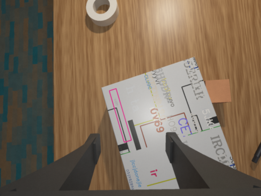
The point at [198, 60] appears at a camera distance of 28 centimeters.
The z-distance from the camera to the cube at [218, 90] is 24 centimeters.
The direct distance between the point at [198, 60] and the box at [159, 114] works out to 13 centimeters.
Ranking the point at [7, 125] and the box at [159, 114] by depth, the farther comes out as the point at [7, 125].
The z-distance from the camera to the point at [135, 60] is 30 centimeters.
